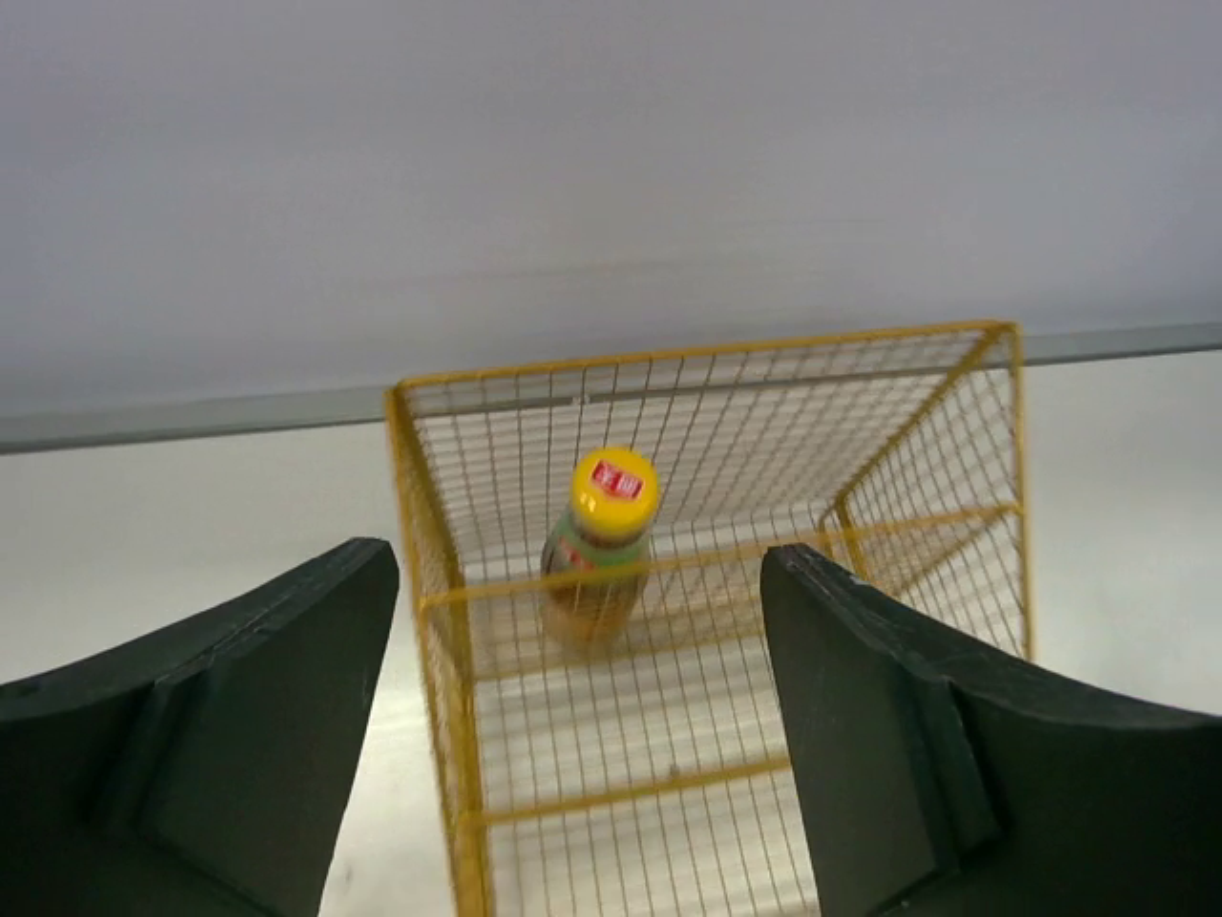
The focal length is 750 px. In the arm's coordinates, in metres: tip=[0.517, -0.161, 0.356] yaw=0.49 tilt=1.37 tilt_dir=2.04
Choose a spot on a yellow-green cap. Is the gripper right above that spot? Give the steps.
Yellow-green cap: pixel (617, 495)
Spot straight below the gripper: (541, 759)
Offset right in the image ≈ 0.020 m
Offset up in the image ≈ 0.064 m
Image right, in the arm's axes = (cos(yaw), sin(yaw)) = (cos(0.49), sin(0.49)) = (0.882, 0.471)
Image up, in the arm's axes = (-sin(yaw), cos(yaw)) = (-0.471, 0.882)
Move = offset right × image right + offset up × image up = 0.020 × (0.882, 0.471) + 0.064 × (-0.471, 0.882) = (-0.013, 0.066) m
Target = tip + move = (0.517, -0.161) + (-0.013, 0.066) = (0.504, -0.095) m
Distance to move = √((-0.013)² + 0.066²) = 0.067 m
Lined up (within 0.02 m)? 0.067 ≥ 0.02, so no
